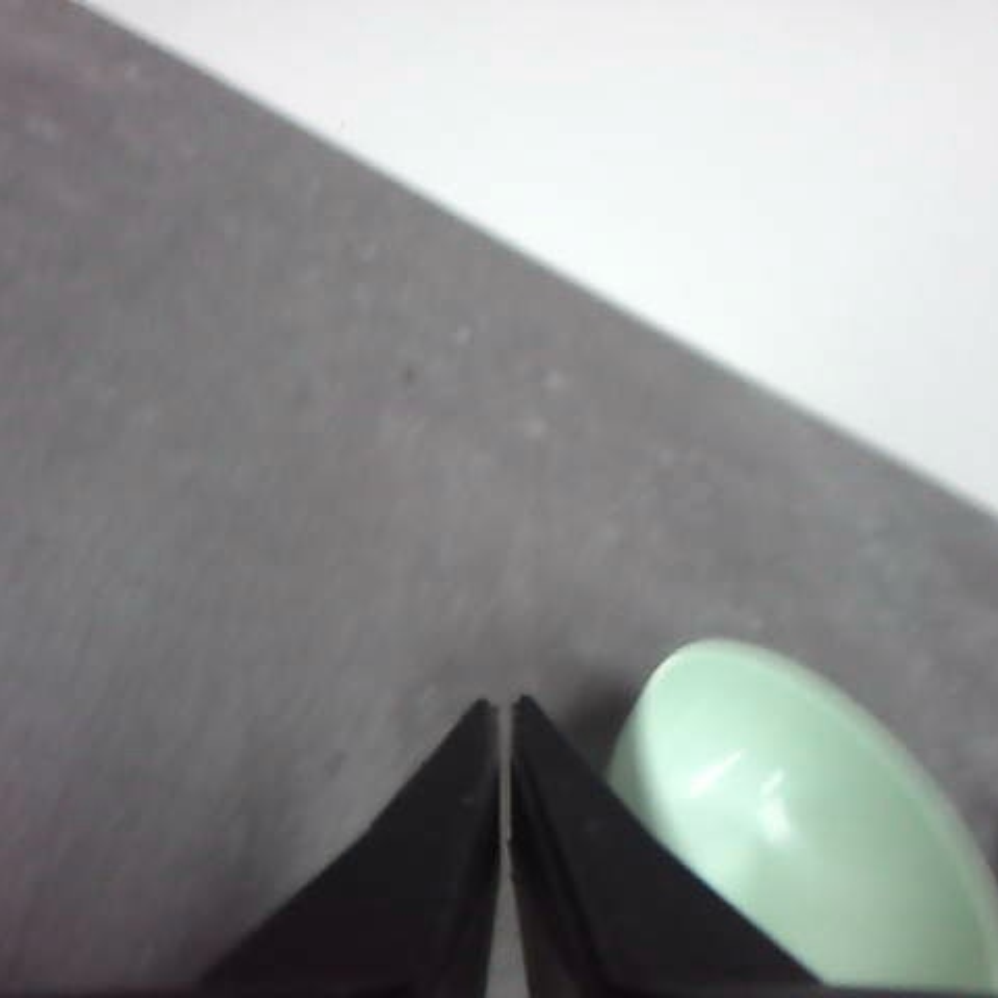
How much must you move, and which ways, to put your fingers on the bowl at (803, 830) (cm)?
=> right by 10.6 / down by 15.9 / forward by 17.2
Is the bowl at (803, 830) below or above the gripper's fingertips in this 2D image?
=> below
